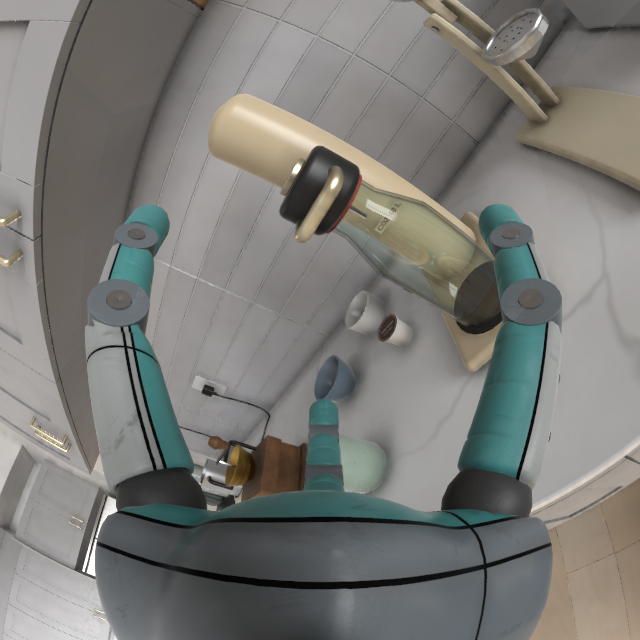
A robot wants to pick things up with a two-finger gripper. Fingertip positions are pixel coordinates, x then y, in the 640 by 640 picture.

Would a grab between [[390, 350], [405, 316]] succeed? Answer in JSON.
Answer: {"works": true}

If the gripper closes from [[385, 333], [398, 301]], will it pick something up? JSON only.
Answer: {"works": false, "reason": "misses"}

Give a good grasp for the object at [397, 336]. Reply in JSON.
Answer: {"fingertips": [[391, 353], [410, 315]]}

